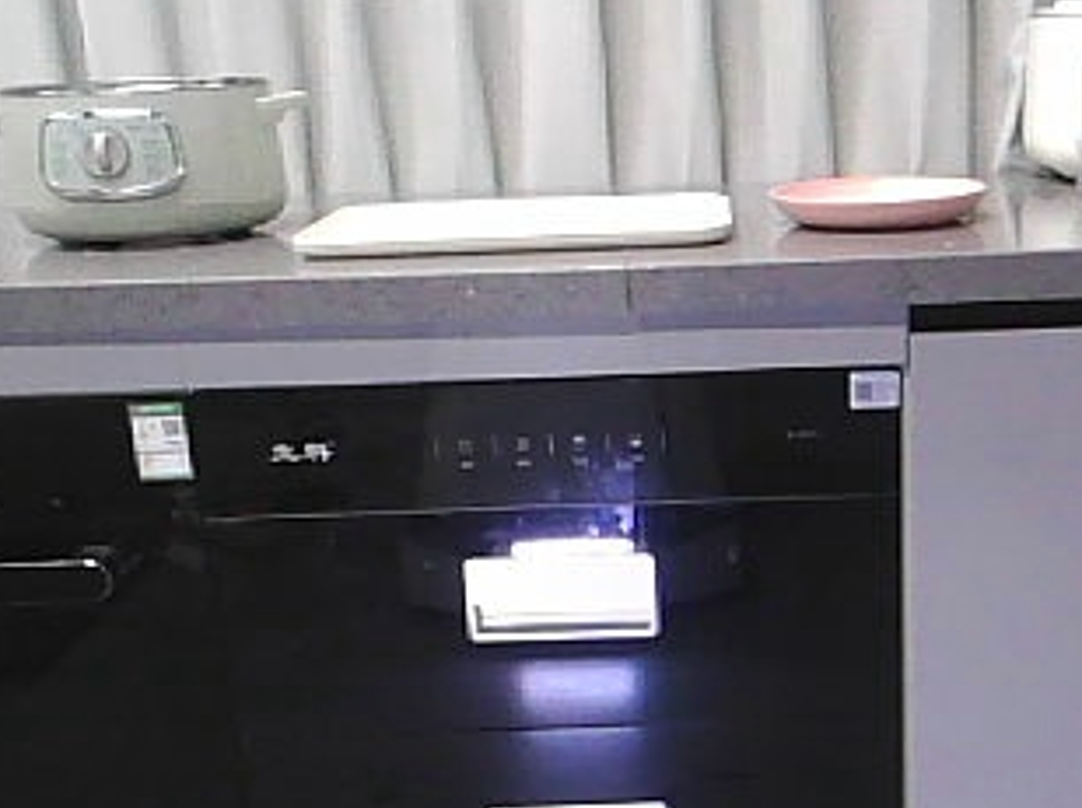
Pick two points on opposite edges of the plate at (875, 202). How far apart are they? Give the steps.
Physical span ≈ 17.7 cm
Edge pixels: (779, 202), (975, 202)
Apparent span = 975 - 779 = 196 px
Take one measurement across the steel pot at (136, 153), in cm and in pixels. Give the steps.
Physical span ≈ 13.7 cm
Edge pixels: (136, 78), (136, 239)
Apparent span = 239 - 78 = 161 px
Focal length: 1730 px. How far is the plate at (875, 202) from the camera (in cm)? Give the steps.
Depth = focal length × physical span / apparent span = 1730 × 17.7 / 196 = 156.2 cm
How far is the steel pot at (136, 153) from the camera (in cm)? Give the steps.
Depth = focal length × physical span / apparent span = 1730 × 13.7 / 161 = 147.2 cm
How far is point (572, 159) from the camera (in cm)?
195.8
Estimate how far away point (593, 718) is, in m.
1.527
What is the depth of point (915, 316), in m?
1.406
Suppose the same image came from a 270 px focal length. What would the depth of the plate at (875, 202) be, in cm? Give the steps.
Depth = focal length × physical span / apparent span = 270 × 17.7 / 196 = 24.4 cm
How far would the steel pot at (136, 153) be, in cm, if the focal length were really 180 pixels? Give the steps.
Depth = focal length × physical span / apparent span = 180 × 13.7 / 161 = 15.3 cm
